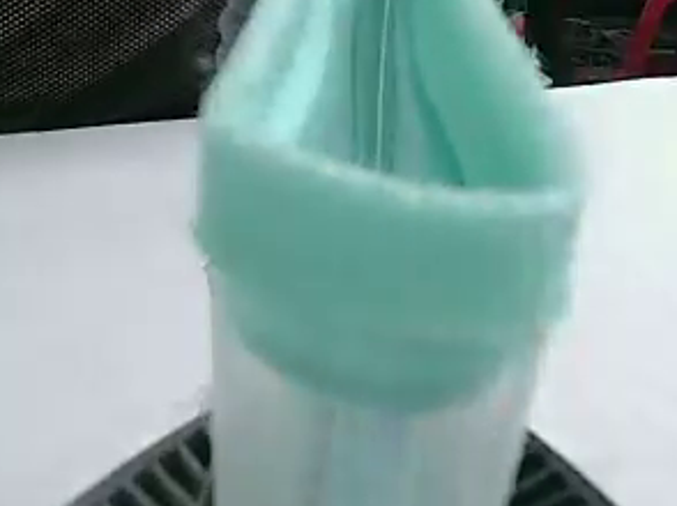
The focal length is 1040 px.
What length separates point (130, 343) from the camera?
0.320m

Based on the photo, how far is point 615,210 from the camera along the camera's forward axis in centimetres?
38.0

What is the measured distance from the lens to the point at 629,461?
300 millimetres

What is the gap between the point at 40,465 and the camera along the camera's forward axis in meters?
0.284

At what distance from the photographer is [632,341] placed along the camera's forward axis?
0.333 m

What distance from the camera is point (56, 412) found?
0.972ft

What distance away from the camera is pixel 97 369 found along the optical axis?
31.0 centimetres
